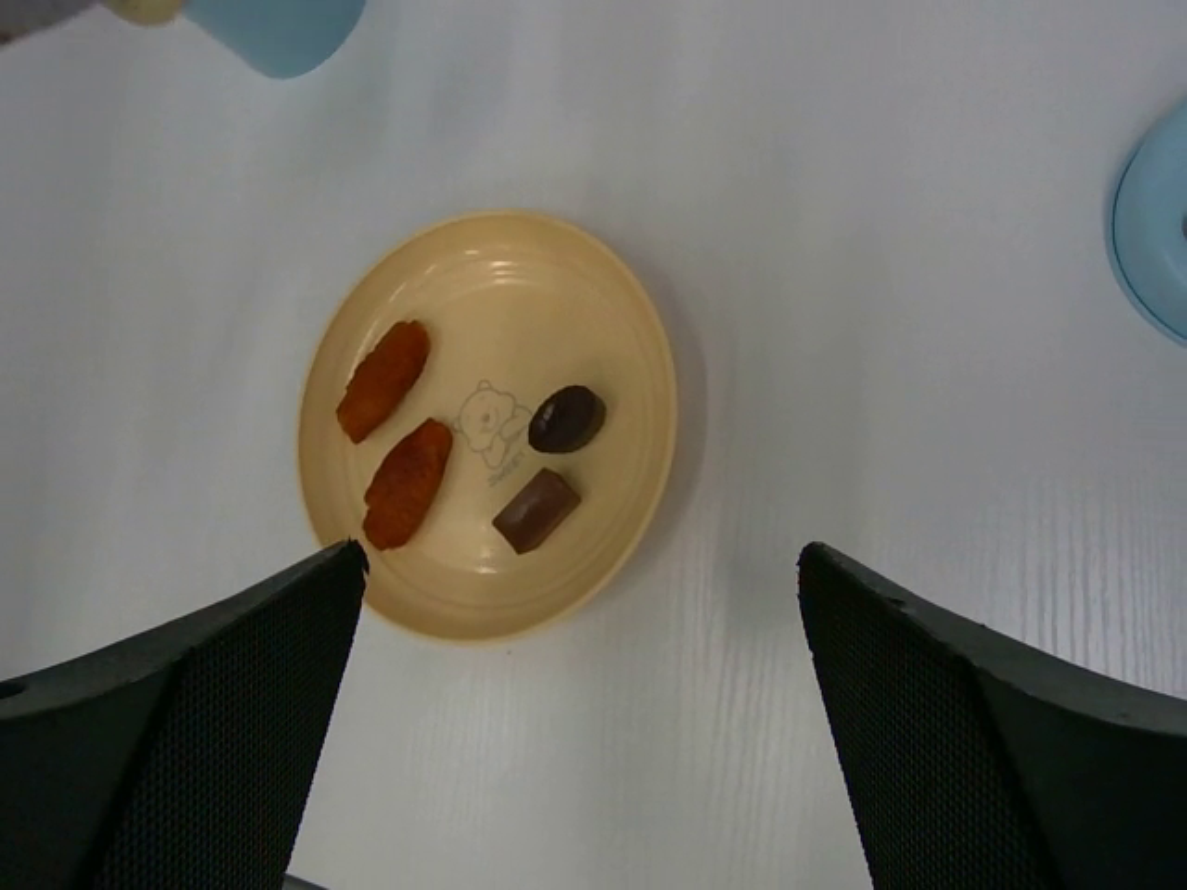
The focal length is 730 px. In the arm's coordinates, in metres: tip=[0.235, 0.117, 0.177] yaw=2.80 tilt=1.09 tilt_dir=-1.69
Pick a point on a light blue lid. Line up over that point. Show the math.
Light blue lid: at (1154, 225)
Going straight down, the gripper lands at: (735, 565)
Error right in the picture ≈ 0.151 m
Error up in the picture ≈ 0.114 m
Picture right, in the arm's axes = (cos(yaw), sin(yaw)) = (cos(2.80), sin(2.80)) = (-0.942, 0.335)
Picture up, in the arm's axes = (-sin(yaw), cos(yaw)) = (-0.335, -0.942)
Move = error right * picture right + error up * picture up = 0.151 * (-0.942, 0.335) + 0.114 * (-0.335, -0.942) = (-0.180, -0.057) m
New position = tip + move = (0.235, 0.117) + (-0.180, -0.057) = (0.055, 0.060) m
Distance to move = sqrt((-0.180)^2 + (-0.057)^2) = 0.189 m
Already lined up (within 0.02 m)? 0.189 >= 0.02, so no
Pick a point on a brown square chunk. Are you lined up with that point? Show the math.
Brown square chunk: at (536, 510)
Going straight down, the gripper lands at: (735, 565)
Error right in the picture ≈ -0.081 m
Error up in the picture ≈ 0.022 m
Picture right, in the arm's axes = (cos(yaw), sin(yaw)) = (cos(2.80), sin(2.80)) = (-0.942, 0.335)
Picture up, in the arm's axes = (-sin(yaw), cos(yaw)) = (-0.335, -0.942)
Move = error right * picture right + error up * picture up = -0.081 * (-0.942, 0.335) + 0.022 * (-0.335, -0.942) = (0.069, -0.048) m
New position = tip + move = (0.235, 0.117) + (0.069, -0.048) = (0.304, 0.069) m
Distance to move = sqrt(0.069^2 + (-0.048)^2) = 0.084 m
Lined up (within 0.02 m)? 0.084 >= 0.02, so no
